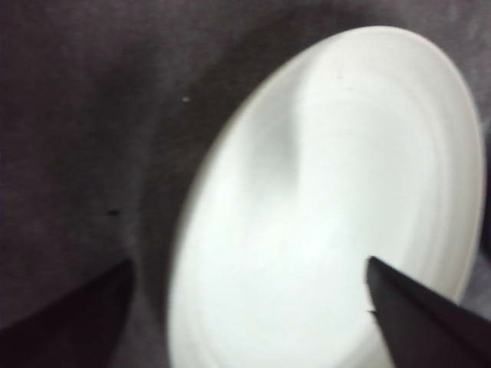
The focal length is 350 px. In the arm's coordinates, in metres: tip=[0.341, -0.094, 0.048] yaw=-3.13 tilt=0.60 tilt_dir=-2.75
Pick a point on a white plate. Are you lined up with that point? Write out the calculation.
White plate: pixel (348, 161)
Going straight down, the gripper lands at: (220, 248)
Offset right in the picture: about 0.073 m
Offset up in the picture: about 0.033 m
Picture right, in the arm's axes = (cos(yaw), sin(yaw)) = (cos(-3.13), sin(-3.13)) = (-1.000, -0.012)
Picture up, in the arm's axes = (-sin(yaw), cos(yaw)) = (0.012, -1.000)
Move = offset right * picture right + offset up * picture up = 0.073 * (-1.000, -0.012) + 0.033 * (0.012, -1.000) = (-0.073, -0.034) m
Goal = tip + move = (0.341, -0.094) + (-0.073, -0.034) = (0.268, -0.128) m
Length of the move = sqrt((-0.073)^2 + (-0.034)^2) = 0.081 m
Lined up (within 0.02 m)? 0.081 >= 0.02, so no
